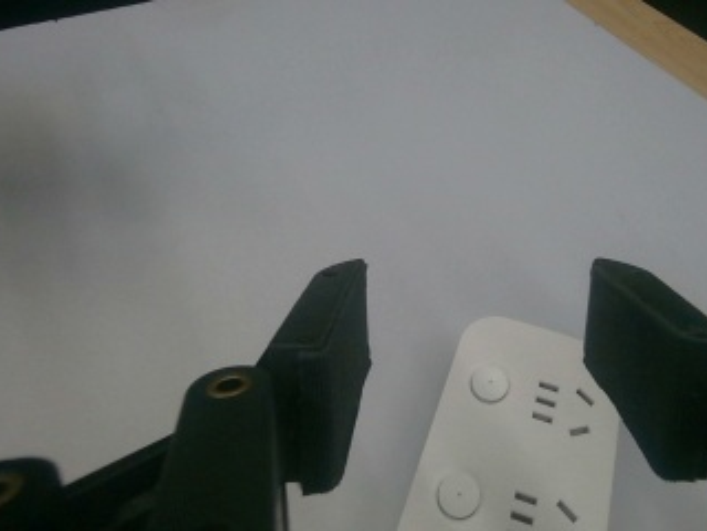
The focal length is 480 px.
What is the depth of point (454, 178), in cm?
29.3
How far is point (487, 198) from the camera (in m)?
0.285
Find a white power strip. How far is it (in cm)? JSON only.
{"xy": [515, 470], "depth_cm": 16.9}
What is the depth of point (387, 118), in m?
0.323
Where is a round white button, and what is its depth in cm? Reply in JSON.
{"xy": [456, 492], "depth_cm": 16.3}
